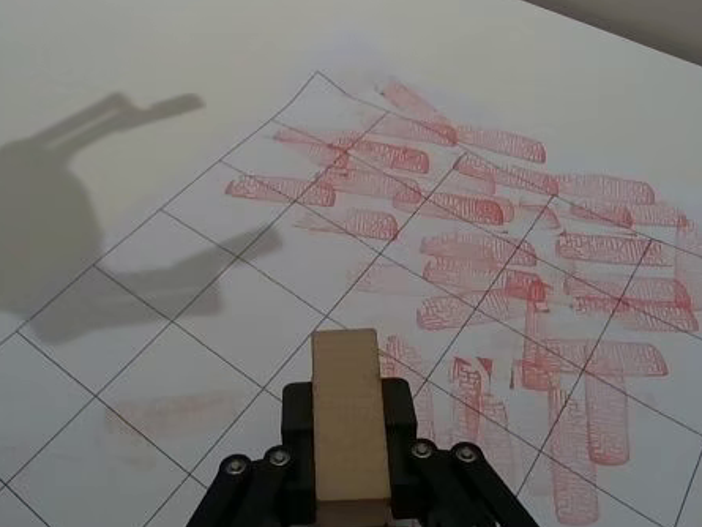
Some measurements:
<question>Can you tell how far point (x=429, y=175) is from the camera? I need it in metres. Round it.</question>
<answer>0.25 metres, roughly.</answer>
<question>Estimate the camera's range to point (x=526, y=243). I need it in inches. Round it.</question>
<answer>9 inches.</answer>
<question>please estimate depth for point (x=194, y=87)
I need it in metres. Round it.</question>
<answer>0.28 metres from the camera.</answer>
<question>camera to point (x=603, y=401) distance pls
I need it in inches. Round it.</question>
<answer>8 inches from the camera.</answer>
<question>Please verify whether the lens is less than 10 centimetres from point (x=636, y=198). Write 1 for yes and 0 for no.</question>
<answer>0</answer>
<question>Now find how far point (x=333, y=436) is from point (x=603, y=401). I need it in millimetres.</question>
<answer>About 94 millimetres.</answer>
